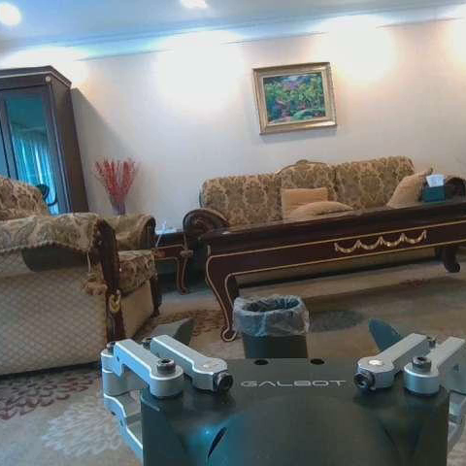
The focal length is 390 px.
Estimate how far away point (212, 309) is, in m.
2.49
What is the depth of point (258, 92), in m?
3.88
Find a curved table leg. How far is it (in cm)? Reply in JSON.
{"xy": [448, 262], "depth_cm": 262.5}
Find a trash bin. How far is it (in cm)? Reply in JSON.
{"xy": [273, 322], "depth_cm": 121.0}
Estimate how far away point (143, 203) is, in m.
3.85
